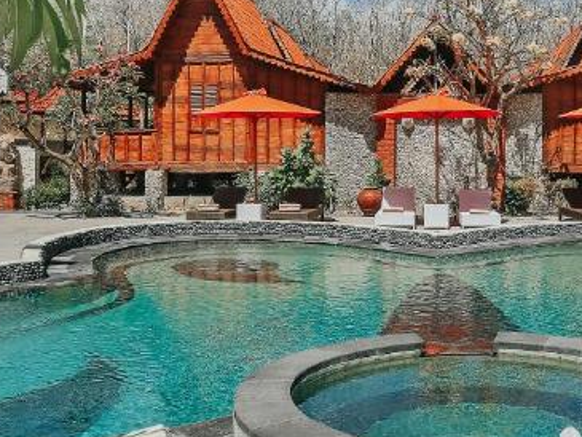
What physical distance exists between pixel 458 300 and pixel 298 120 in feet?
41.5

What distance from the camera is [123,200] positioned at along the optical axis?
2402 centimetres

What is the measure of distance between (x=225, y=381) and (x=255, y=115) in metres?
11.9

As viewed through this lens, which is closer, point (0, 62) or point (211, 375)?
point (211, 375)

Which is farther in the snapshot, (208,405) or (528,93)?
(528,93)

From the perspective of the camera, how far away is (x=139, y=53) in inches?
941

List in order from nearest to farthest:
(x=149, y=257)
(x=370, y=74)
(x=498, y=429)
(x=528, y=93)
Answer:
(x=498, y=429) < (x=149, y=257) < (x=528, y=93) < (x=370, y=74)

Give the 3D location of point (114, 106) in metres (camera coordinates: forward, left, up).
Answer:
(22.53, 4.63, 3.11)

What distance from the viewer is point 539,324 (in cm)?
1030

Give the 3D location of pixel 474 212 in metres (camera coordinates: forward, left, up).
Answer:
(18.65, -4.45, 0.14)

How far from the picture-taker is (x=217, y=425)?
6531 mm

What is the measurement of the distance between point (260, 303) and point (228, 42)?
12.6 m

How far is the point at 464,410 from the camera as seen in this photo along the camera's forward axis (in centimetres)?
708

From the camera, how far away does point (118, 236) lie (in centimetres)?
1781

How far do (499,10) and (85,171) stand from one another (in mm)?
12435

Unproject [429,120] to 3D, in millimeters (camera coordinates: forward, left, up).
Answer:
(22924, -4143, 2908)

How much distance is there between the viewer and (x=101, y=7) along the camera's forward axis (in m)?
57.5

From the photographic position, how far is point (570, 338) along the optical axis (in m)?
7.74

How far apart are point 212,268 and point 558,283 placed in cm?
634

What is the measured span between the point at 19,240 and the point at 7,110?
7367 mm

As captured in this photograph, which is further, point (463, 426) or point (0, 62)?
point (0, 62)

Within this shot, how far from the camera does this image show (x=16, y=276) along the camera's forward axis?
13.6 meters

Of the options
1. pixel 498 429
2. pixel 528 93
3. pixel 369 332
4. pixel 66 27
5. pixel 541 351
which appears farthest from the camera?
pixel 528 93
